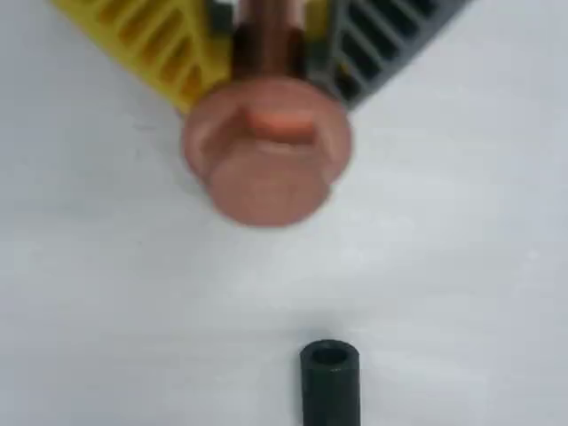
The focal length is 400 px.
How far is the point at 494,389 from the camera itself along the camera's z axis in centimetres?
19.0

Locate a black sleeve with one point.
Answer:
[330,382]

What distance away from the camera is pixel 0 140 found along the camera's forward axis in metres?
0.168

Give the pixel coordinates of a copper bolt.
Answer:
(267,163)

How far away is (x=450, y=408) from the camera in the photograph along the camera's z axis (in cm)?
19.0
